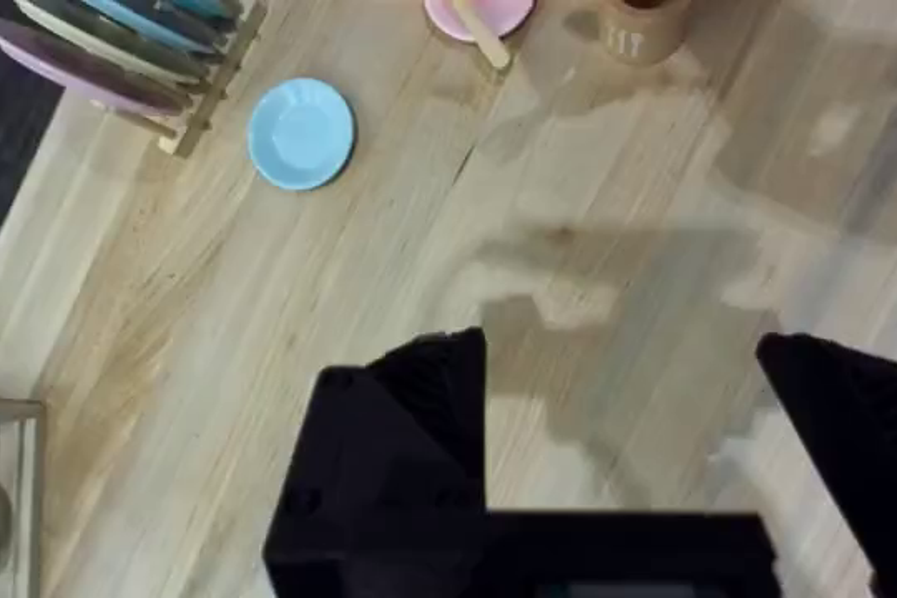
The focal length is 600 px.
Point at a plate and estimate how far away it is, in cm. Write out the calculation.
Pixel: (301, 127)
Edges: (300, 78), (300, 190)
Size in the image = 190 - 78 = 112 px
Physical size ~ 7.9 cm
Depth = focal length * physical size / size in the image = 600 * 7.9 / 112 = 42.3 cm
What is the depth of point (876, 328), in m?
0.371
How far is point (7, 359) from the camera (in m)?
0.471
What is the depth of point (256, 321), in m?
0.438
